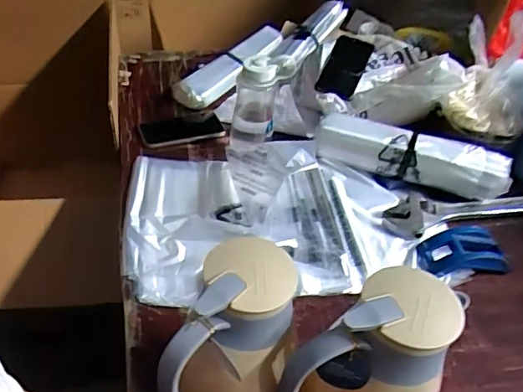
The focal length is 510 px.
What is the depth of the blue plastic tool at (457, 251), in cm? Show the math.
Edges: (416, 262), (506, 257)
Physical size across the view ≈ 14.0 cm
Size in pixels = √((506 − 416)² + (262 − 257)²) = 90 px
Distance from the camera = focal length × physical size ÷ size in pixels = 510 × 14.0 ÷ 90 = 79.3 cm
